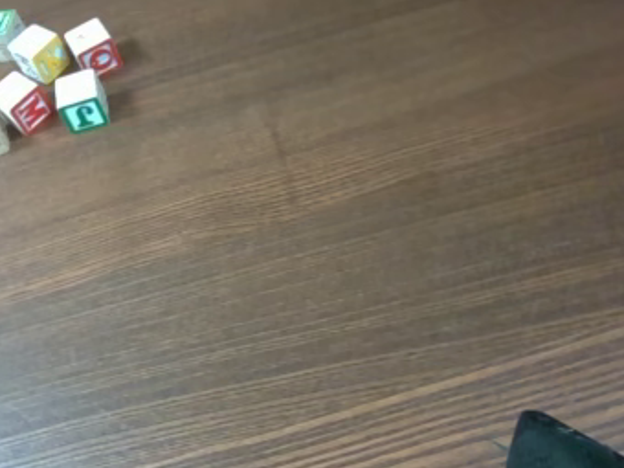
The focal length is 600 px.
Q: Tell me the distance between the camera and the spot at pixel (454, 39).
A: It's 433 mm away.
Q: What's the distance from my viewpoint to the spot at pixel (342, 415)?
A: Looks like 307 mm.
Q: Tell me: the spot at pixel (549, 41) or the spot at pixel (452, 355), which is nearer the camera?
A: The spot at pixel (452, 355), it seems.
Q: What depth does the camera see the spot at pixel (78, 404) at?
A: Its depth is about 317 mm.
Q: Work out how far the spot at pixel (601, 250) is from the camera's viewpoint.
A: I'd estimate 345 mm.
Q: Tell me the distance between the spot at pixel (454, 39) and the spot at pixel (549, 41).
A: About 61 mm.
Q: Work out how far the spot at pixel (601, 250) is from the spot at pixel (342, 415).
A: It comes to 166 mm.
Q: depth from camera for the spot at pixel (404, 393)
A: Estimated at 312 mm.
